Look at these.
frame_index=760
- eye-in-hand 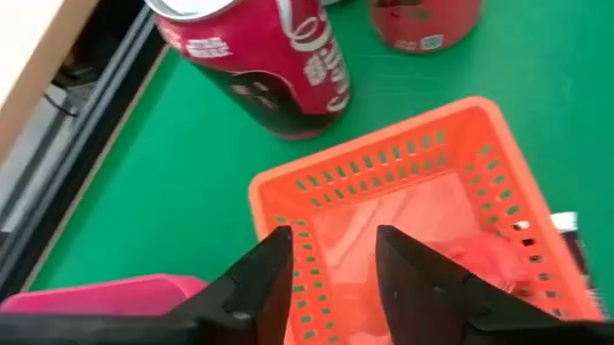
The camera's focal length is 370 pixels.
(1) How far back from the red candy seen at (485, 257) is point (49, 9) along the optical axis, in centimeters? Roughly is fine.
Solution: 15 cm
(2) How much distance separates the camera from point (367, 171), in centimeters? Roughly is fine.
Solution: 19 cm
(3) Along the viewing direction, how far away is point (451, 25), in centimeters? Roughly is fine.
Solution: 20 cm
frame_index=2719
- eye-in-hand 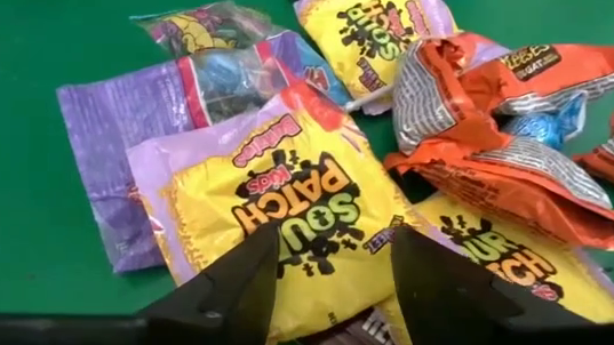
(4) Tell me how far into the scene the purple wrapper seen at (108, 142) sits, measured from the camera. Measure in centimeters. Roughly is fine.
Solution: 12 cm
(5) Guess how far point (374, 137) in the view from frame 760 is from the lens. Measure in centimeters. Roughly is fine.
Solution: 17 cm
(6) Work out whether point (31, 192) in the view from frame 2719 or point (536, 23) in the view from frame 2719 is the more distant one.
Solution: point (536, 23) in the view from frame 2719
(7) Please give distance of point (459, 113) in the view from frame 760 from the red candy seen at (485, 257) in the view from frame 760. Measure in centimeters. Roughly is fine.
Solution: 6 cm
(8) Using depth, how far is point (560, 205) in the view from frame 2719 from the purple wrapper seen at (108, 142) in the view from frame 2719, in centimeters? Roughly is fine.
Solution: 14 cm
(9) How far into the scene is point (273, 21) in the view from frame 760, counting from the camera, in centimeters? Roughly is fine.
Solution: 14 cm
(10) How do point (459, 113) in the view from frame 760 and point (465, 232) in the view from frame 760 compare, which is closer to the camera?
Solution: point (459, 113) in the view from frame 760
